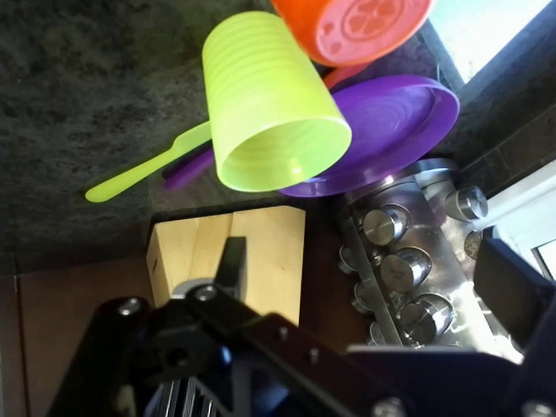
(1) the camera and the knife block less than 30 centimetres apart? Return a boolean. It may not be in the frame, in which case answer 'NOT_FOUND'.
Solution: false
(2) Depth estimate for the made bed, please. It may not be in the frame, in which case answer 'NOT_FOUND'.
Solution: NOT_FOUND
